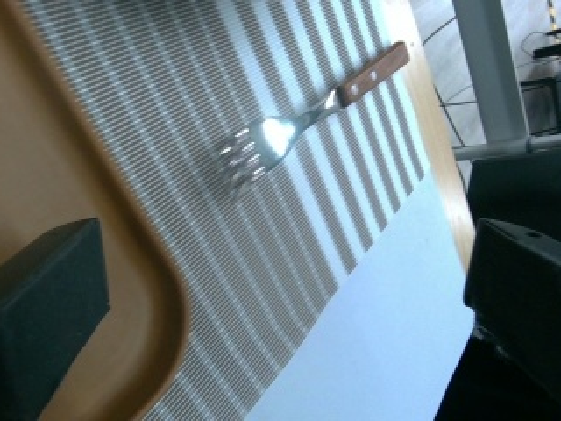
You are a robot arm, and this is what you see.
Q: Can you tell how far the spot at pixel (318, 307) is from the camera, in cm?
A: roughly 21.2 cm
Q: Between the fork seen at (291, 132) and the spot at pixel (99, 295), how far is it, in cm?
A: roughly 13.2 cm
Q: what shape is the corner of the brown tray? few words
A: rounded
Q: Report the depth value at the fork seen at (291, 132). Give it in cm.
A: roughly 19.2 cm
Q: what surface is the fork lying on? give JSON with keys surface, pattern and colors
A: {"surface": "mat or cloth", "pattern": "striped", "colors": ["grey", "white"]}
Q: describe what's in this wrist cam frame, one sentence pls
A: A fork with a wooden handle lies on a grey and white striped mat on a table, with a brown tray at the left and dark gripper fingers at both sides.
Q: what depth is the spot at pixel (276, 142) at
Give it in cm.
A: roughly 18.4 cm
